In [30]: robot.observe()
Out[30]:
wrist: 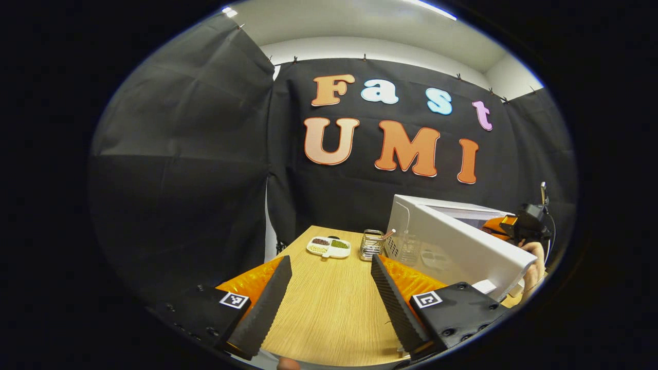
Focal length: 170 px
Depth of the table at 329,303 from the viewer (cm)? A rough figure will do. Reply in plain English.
The table at 329,303 has a depth from the camera of 27cm.

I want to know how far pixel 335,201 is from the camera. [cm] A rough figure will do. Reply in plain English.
Pixel 335,201 appears at a camera distance of 94cm.

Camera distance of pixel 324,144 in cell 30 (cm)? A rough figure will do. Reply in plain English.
Pixel 324,144 in cell 30 is at a depth of 94cm.

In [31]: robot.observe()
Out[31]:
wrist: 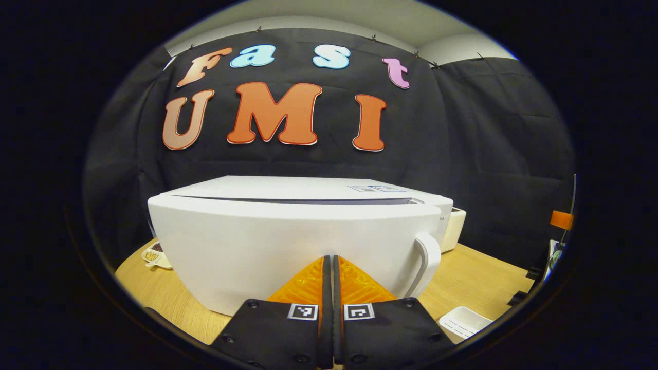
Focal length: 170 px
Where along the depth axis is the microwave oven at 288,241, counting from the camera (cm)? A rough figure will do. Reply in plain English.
The distance from the camera to the microwave oven at 288,241 is 12cm.

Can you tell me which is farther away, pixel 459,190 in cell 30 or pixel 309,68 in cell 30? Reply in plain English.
In terms of distance to the camera, between pixel 459,190 in cell 30 and pixel 309,68 in cell 30 the larger belongs to pixel 309,68 in cell 30.

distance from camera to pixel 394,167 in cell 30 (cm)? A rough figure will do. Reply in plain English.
Looking through the camera, pixel 394,167 in cell 30 is about 84cm away.

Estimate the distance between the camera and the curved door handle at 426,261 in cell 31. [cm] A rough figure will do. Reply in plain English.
The estimated depth of the curved door handle at 426,261 in cell 31 from the camera is 11cm.

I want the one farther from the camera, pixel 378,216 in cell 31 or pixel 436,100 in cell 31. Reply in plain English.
Measured from the camera, the farther of pixel 378,216 in cell 31 and pixel 436,100 in cell 31 is pixel 436,100 in cell 31.

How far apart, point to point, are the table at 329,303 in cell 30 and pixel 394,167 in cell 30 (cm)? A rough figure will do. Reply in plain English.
A straight line from the table at 329,303 in cell 30 to pixel 394,167 in cell 30 would be 79cm long.

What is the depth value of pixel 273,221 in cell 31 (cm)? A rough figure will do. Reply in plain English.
From the lens, pixel 273,221 in cell 31 is about 12cm away.

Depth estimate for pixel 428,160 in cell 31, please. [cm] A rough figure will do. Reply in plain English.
The distance between the lens and pixel 428,160 in cell 31 is 82cm.

